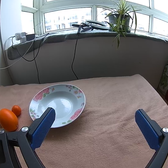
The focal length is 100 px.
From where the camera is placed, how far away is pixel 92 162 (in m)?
0.148

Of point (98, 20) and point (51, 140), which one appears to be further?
point (98, 20)

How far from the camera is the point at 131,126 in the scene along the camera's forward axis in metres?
0.211

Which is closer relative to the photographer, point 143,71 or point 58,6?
point 143,71

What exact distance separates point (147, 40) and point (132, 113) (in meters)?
0.487

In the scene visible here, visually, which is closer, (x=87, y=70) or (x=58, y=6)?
(x=87, y=70)

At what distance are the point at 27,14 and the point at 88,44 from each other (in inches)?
35.99

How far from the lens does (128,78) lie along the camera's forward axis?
0.396 meters

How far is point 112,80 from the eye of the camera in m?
0.399

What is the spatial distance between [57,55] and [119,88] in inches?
14.12

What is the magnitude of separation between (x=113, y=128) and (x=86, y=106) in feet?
0.348

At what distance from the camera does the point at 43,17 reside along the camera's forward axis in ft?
3.177

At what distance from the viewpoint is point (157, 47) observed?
476 millimetres

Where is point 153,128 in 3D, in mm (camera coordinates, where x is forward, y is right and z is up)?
(61, 58, -40)

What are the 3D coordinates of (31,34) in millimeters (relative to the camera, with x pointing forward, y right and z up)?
(490, -348, 308)

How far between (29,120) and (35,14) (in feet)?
4.106

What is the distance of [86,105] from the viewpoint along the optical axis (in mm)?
295

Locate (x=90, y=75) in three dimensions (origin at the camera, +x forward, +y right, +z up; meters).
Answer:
(0.564, 0.041, 0.050)

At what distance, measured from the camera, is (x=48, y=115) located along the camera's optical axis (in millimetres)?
95

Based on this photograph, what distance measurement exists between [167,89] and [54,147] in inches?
32.25

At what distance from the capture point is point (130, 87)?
1.137ft

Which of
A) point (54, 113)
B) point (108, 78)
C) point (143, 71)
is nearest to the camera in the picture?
point (54, 113)

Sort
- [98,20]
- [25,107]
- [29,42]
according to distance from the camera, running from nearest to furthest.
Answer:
[25,107], [29,42], [98,20]
